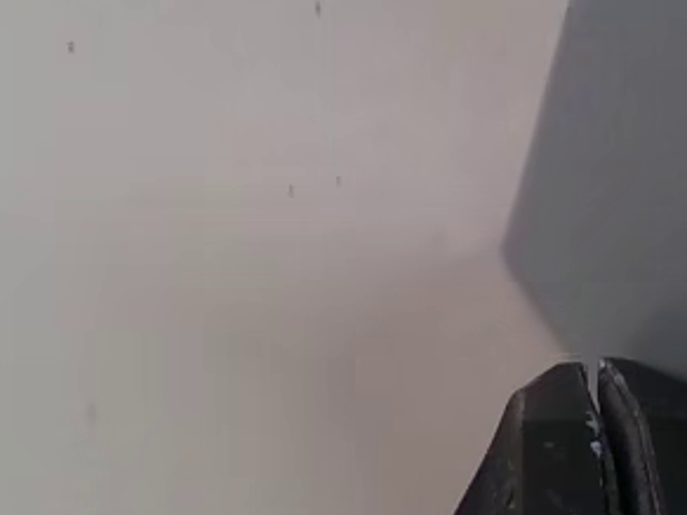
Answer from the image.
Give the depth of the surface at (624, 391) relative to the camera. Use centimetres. 8.0 cm
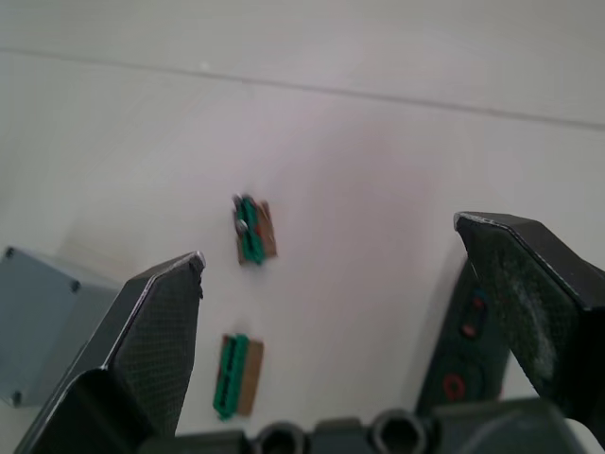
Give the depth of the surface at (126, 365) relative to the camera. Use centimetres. 6.2 cm
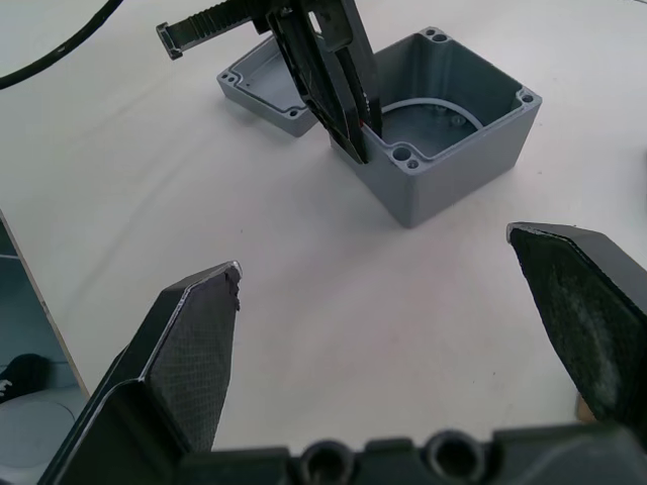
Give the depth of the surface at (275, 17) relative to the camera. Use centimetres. 16.6 cm
